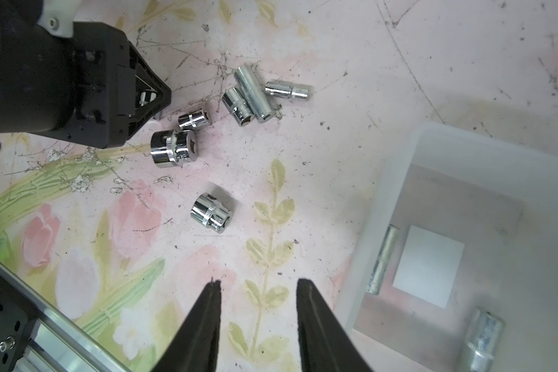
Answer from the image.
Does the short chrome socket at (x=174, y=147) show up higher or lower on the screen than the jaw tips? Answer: Higher.
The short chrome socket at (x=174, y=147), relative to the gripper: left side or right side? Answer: Left.
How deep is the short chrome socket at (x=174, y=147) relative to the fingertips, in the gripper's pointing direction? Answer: About 0.121 metres.
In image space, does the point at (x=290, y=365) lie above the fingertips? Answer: No.
